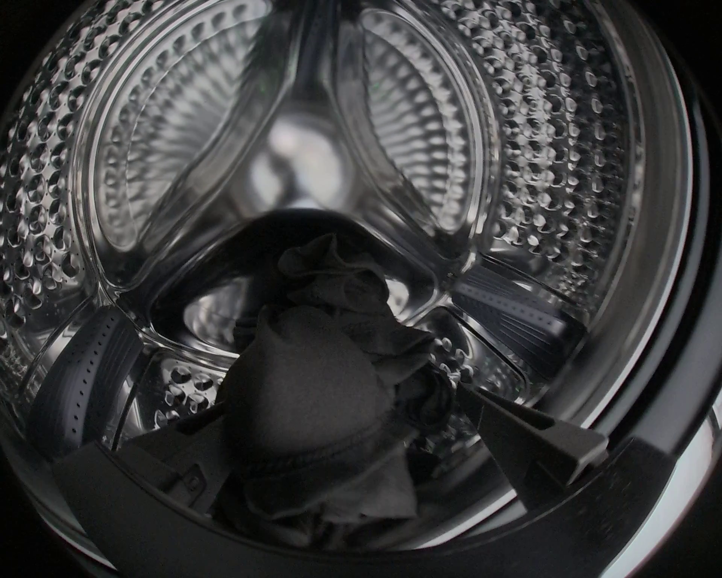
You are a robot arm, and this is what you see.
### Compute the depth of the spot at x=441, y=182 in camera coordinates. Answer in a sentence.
The spot at x=441, y=182 appears at a camera distance of 21.3 centimetres.

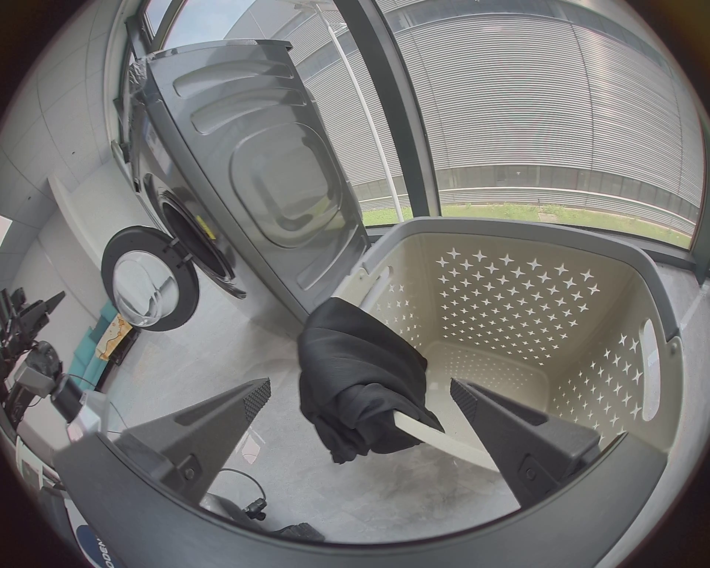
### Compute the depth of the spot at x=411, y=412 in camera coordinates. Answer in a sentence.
The spot at x=411, y=412 appears at a camera distance of 14.7 centimetres.

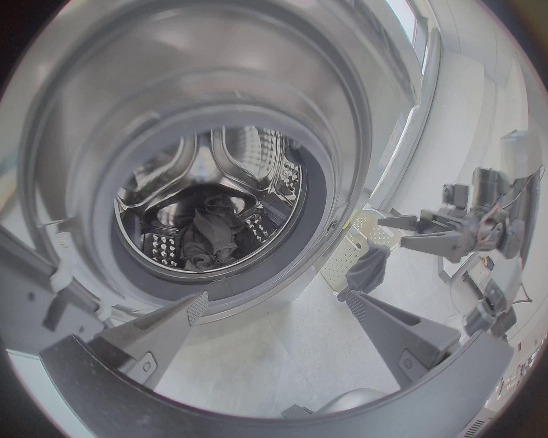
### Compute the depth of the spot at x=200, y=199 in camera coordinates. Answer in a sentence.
The spot at x=200, y=199 appears at a camera distance of 40.9 centimetres.

